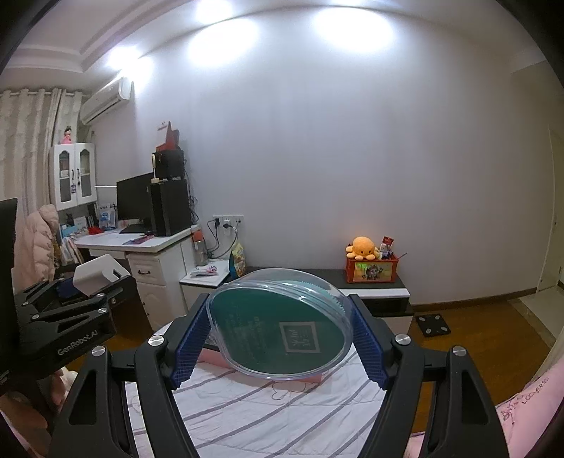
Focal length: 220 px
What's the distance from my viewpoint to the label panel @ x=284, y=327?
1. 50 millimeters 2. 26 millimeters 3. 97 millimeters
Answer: 3
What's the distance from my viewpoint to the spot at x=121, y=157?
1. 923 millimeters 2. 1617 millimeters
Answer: 2
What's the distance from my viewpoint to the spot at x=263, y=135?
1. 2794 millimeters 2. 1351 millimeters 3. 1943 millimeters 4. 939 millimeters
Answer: 2
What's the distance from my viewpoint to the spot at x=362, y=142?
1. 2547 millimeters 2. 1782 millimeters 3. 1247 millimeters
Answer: 3
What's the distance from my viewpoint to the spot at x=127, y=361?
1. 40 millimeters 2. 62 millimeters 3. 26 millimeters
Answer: 2
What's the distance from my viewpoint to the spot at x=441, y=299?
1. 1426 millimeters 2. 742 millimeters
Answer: 1
